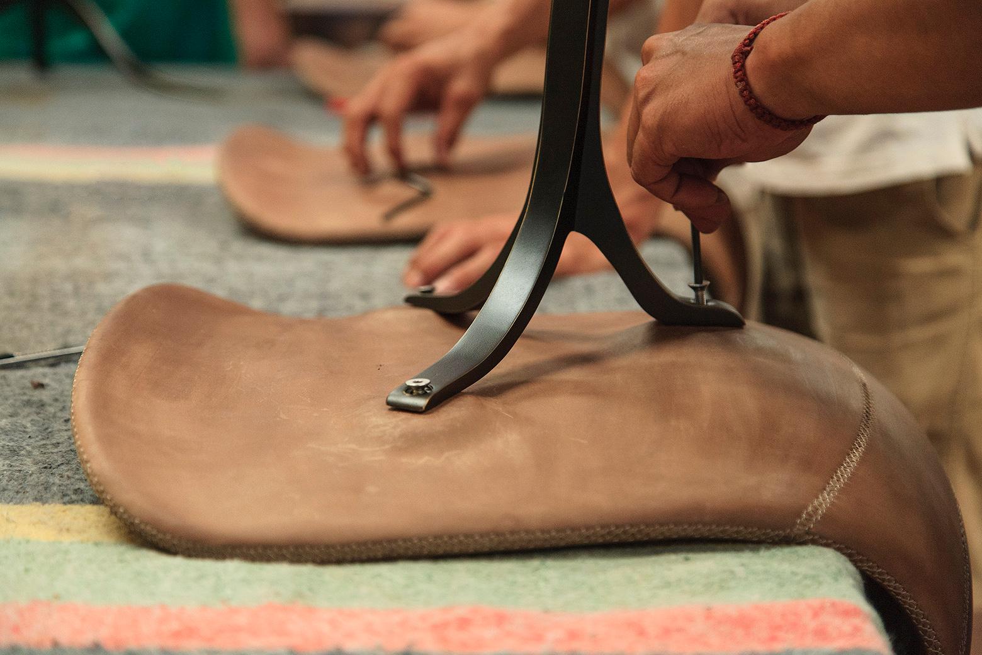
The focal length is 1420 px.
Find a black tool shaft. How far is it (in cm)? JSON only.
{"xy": [697, 256], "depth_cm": 86.7}
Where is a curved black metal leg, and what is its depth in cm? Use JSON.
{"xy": [492, 318], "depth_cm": 80.5}
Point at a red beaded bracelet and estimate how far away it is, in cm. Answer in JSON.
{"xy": [748, 92], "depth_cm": 75.5}
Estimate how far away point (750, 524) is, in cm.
71.3
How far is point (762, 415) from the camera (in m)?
0.754
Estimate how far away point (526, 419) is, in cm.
74.9
